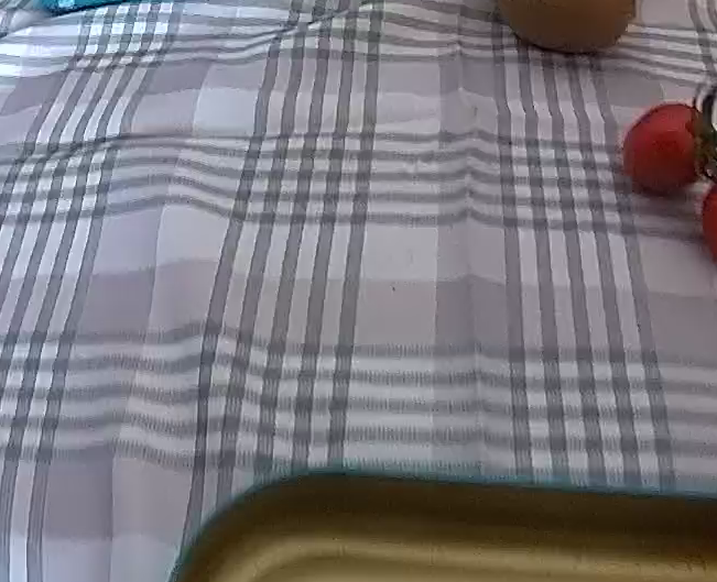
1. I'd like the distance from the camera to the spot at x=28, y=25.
Roughly 0.378 m from the viewpoint.
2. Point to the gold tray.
x=406, y=536
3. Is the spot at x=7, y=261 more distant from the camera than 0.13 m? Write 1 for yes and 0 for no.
1
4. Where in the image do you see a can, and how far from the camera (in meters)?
I'd need a view that shows the can, and this one doesn't.
